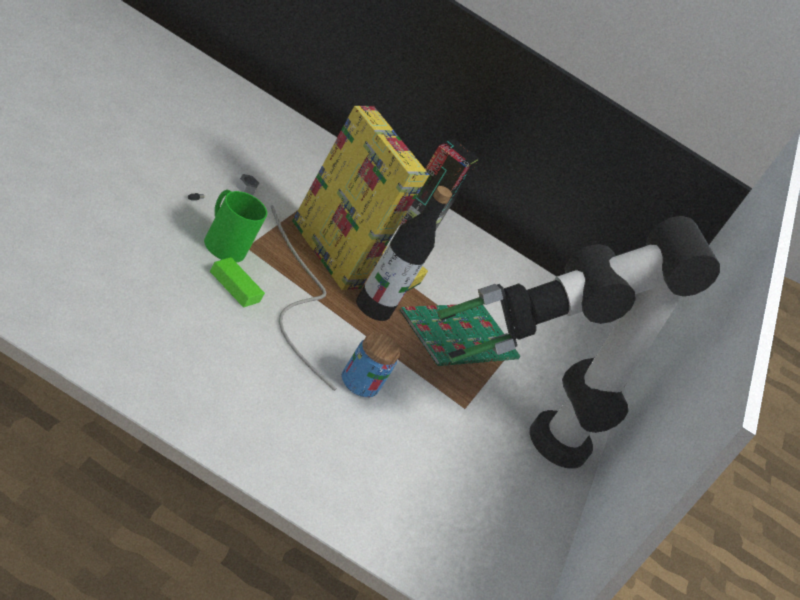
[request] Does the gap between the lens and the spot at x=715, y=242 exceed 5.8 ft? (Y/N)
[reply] Y
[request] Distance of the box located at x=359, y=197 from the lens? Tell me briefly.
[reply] Estimated at 9.1 ft.
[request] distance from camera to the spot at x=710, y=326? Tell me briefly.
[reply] 8.4 ft.
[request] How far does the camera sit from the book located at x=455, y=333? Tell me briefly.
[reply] Close to 9.4 ft.
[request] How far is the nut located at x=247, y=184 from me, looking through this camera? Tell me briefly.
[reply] Approximately 9.5 ft.
